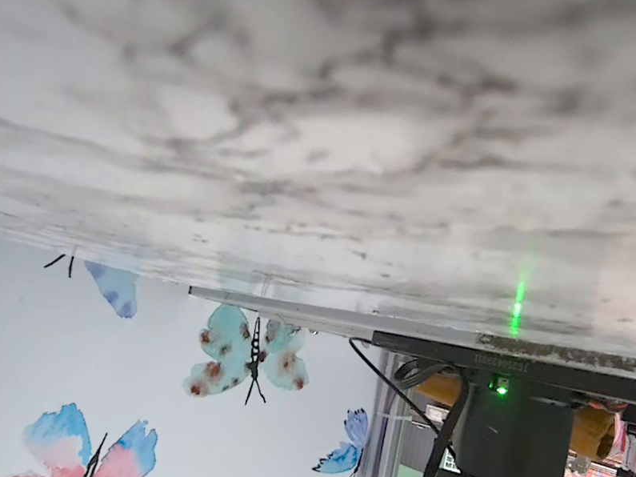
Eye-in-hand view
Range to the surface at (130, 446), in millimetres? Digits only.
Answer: 530
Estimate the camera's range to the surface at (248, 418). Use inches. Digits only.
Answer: 25.2
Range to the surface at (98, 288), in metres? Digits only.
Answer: 0.496
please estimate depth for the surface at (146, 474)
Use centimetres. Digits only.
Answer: 54.3
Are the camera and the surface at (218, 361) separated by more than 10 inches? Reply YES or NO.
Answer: YES
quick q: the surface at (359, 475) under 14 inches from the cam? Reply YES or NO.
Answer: NO
